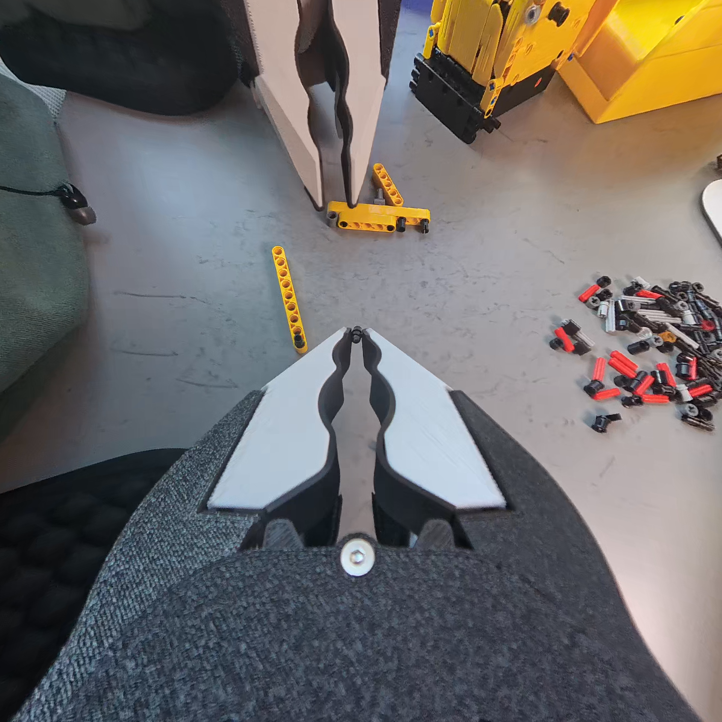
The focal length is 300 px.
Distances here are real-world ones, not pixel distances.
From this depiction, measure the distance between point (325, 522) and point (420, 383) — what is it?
101 mm

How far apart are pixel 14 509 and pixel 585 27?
1.447 ft

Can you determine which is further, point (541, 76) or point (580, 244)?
point (541, 76)

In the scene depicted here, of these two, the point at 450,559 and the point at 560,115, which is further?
the point at 560,115

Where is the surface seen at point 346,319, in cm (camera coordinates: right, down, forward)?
(-0.9, -2.6, 19.1)

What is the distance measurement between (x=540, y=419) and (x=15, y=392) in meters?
0.29

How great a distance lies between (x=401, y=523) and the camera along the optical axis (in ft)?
0.25

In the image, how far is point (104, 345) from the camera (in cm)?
17.5

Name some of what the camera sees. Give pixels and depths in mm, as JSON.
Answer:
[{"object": "small black pin", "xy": [356, 336], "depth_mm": 148}, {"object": "short yellow beam", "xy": [387, 183], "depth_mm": 217}, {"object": "yellow-and-black brick model", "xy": [480, 58], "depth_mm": 204}, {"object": "yellow box", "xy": [644, 58], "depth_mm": 202}]

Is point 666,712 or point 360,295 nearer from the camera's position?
point 666,712

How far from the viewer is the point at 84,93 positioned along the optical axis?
0.744ft

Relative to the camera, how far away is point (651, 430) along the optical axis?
18.2 centimetres

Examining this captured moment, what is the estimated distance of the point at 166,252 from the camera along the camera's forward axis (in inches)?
7.69

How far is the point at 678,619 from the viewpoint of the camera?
0.15m

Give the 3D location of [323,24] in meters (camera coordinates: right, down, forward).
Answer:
(-0.020, -0.179, 0.161)

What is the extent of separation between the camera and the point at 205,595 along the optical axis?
47mm

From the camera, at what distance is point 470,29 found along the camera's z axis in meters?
0.20

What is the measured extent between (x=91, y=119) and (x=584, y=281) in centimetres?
37.5
